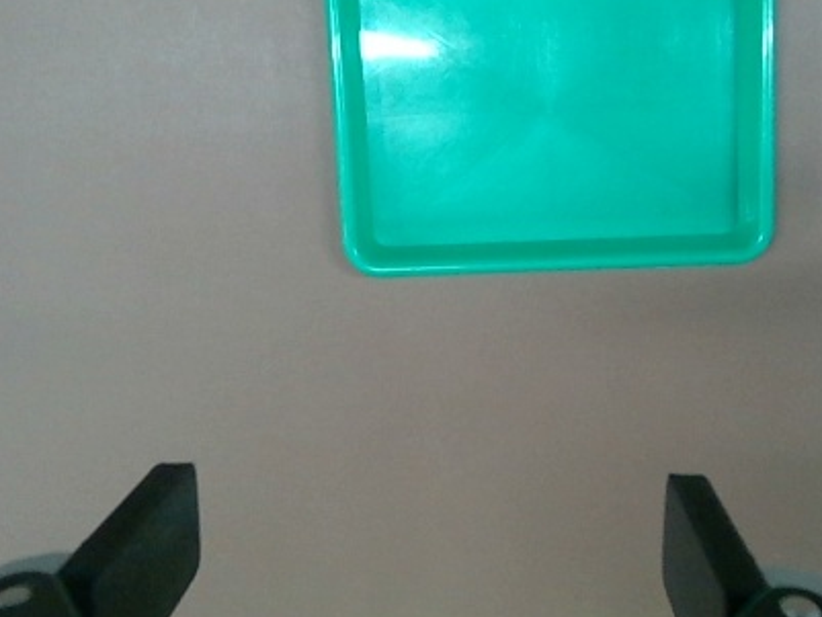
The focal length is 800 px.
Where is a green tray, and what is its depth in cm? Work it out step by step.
Pixel: (548, 89)
Edges: (334, 112), (772, 95)
Size in pixels = sqrt((772 - 334)^2 + (112 - 95)^2) = 438 px
Physical size ≈ 33.8 cm
Distance = focal length * physical size / size in pixels = 800 * 33.8 / 438 = 61.7 cm
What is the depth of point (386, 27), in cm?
62.5
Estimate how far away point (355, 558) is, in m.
0.696
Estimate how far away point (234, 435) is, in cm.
68.1
